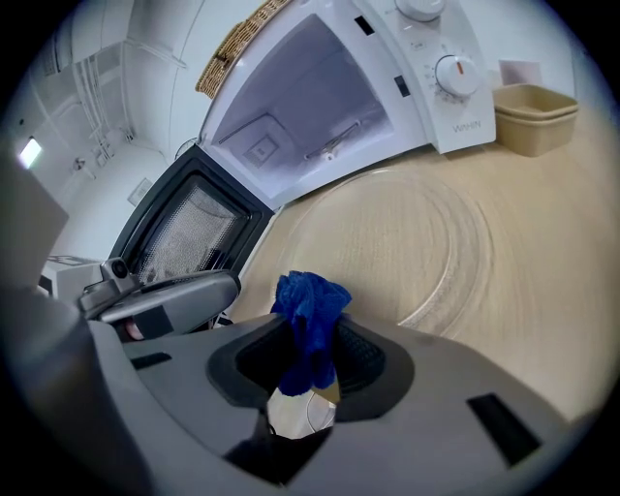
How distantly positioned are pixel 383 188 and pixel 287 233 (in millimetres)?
184

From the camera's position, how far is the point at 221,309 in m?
0.091

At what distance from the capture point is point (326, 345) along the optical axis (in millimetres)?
88

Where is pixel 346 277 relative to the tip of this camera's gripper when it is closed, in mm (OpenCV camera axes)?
(42, -20, 39)

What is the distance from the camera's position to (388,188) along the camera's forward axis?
0.567ft

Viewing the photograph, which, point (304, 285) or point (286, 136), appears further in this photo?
point (286, 136)

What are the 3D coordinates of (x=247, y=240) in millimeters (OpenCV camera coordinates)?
(-143, -10, 308)

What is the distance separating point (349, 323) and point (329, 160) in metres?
0.263

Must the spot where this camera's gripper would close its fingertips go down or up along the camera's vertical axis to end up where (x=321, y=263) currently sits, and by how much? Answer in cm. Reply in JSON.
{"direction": "up", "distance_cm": 3.0}

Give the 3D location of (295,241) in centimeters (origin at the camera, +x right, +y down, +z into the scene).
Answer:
(-2.7, -0.6, 24.3)

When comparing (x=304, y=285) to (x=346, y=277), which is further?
(x=346, y=277)

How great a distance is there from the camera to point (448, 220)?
0.105 metres

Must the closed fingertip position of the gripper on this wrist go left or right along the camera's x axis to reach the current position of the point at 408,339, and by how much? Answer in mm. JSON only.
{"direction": "right", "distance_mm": 55}

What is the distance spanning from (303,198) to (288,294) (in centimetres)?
26.3

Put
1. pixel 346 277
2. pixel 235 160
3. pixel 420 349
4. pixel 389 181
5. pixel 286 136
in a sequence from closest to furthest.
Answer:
pixel 420 349
pixel 346 277
pixel 389 181
pixel 235 160
pixel 286 136

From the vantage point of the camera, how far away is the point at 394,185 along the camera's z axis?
169 millimetres

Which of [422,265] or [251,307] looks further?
[251,307]

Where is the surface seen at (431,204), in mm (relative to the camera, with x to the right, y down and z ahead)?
(122, -41, 123)

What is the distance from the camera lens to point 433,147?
0.491ft

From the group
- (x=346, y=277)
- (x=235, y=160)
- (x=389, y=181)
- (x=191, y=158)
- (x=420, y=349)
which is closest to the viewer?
(x=420, y=349)

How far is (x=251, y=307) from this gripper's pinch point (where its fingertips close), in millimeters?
163

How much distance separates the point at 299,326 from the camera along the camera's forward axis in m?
0.091

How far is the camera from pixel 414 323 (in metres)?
0.086

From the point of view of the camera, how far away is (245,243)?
0.305 metres

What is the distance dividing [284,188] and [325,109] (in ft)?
0.969

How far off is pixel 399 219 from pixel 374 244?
3.9 centimetres

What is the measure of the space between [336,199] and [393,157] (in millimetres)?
117
